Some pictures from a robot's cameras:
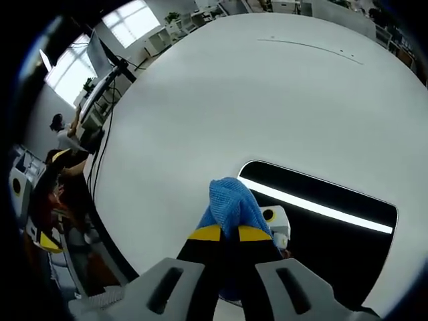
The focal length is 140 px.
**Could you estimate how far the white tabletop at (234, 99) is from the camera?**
approx. 7.7 inches

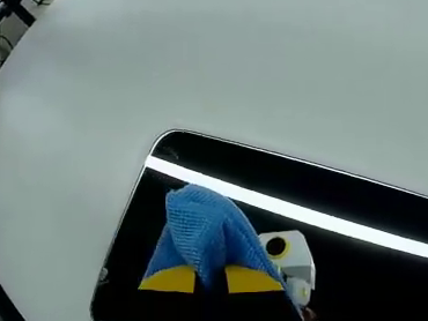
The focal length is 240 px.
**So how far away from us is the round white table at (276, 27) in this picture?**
approx. 7.5 inches

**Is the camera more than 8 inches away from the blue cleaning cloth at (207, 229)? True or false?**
false

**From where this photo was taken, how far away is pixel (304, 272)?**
approx. 4.5 inches

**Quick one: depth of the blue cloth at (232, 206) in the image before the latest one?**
approx. 3.7 inches

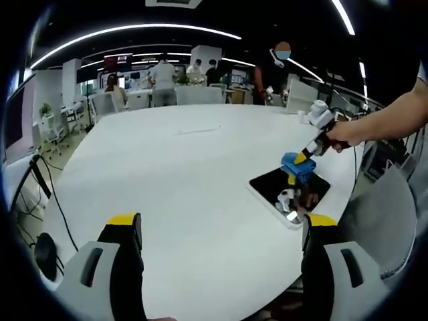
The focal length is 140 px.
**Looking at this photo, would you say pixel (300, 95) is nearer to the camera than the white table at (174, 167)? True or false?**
false

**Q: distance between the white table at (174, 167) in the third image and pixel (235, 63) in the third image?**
approx. 207.7 inches

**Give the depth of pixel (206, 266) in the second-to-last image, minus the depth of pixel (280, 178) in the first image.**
-1.7 inches

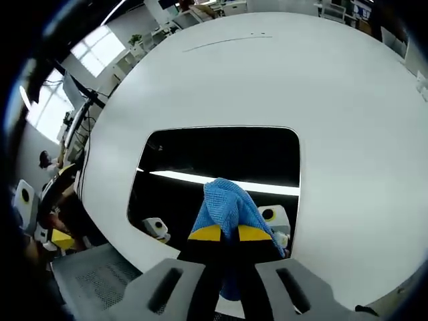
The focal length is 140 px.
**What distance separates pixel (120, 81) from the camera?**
approx. 124.1 inches

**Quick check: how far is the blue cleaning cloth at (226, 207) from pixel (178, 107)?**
approx. 7.6 inches

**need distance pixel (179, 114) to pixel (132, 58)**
approx. 178.3 inches

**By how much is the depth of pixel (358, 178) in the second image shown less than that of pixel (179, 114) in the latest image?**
3.1 inches

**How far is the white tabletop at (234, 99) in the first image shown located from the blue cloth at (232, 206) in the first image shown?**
approx. 6.4 inches

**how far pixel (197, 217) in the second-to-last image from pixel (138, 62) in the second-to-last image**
approx. 220.7 inches

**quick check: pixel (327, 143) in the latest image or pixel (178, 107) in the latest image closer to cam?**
pixel (327, 143) in the latest image

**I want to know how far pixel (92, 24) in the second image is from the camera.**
approx. 11.1 inches

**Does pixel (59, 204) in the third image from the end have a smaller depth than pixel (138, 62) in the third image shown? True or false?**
true

